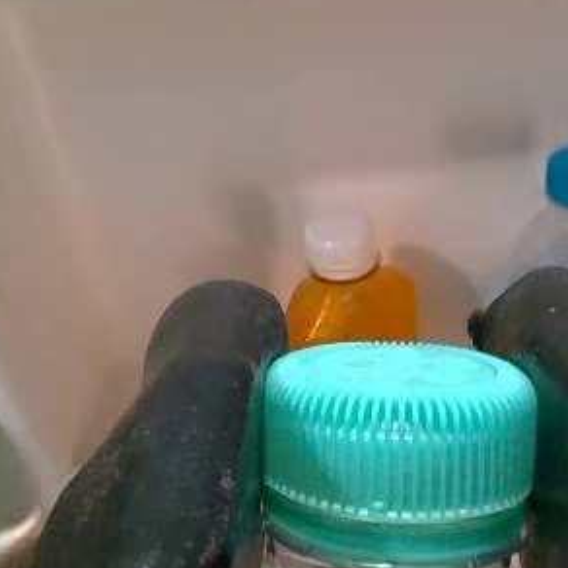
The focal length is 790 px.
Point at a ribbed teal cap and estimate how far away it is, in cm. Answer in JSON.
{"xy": [401, 448], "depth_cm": 7.0}
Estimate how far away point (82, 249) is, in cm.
34.8
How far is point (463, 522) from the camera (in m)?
0.07
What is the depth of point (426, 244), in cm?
35.2
